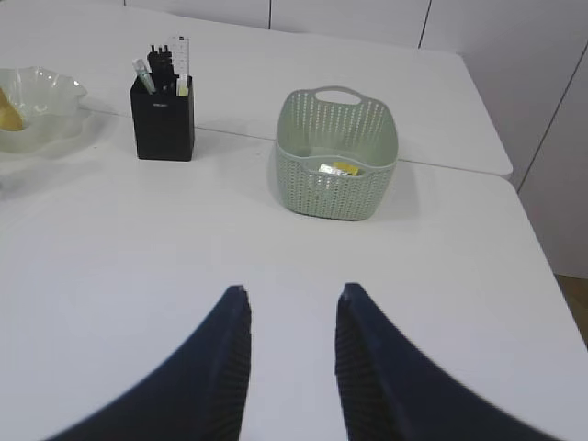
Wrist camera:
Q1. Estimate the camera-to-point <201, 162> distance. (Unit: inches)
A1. 25.8

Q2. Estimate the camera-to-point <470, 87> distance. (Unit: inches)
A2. 38.6

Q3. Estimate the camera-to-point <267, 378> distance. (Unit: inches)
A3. 15.3

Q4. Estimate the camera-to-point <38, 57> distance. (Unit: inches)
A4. 35.5

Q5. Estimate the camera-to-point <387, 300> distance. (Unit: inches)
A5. 18.7

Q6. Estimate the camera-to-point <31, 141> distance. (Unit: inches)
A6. 24.8

